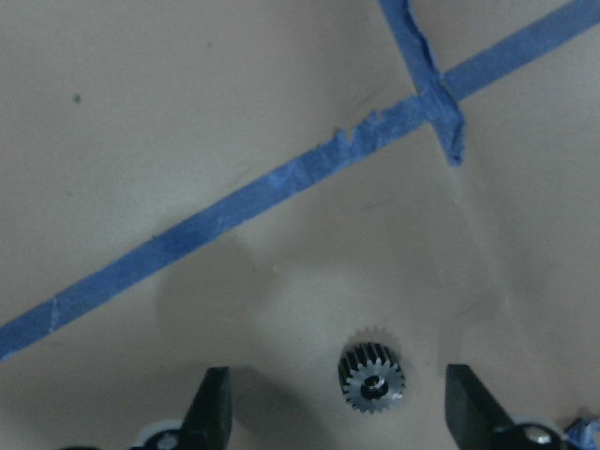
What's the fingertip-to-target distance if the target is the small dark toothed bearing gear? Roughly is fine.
About 17 mm straight-line.
